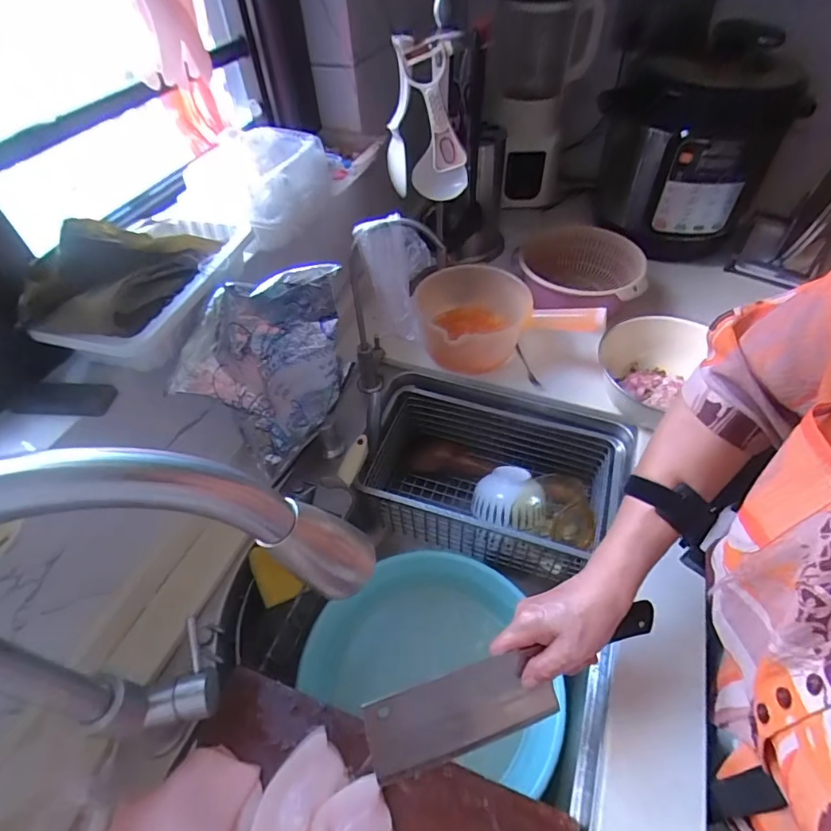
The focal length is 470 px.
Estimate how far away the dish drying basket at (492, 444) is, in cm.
75.7
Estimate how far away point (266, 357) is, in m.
0.513
